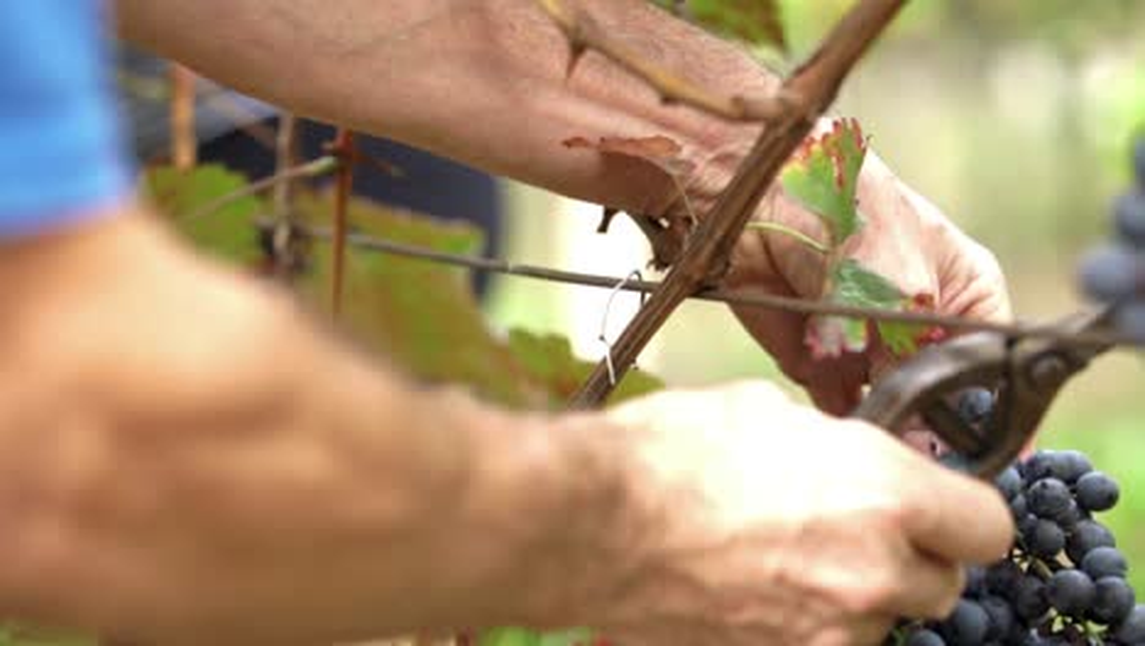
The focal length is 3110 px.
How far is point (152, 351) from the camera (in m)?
0.90
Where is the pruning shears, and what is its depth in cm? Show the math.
Pixel: (989, 370)
Endpoints: (864, 419), (1111, 346)
Apparent size = sqrt((1111 - 864)**2 + (419 - 346)**2) = 258 px
Actual size ~ 9.5 cm
Distance from the camera = focal length * actual size / apparent size = 3110 * 9.5 / 258 = 114.5 cm
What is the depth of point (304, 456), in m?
0.93
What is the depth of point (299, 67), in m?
1.44
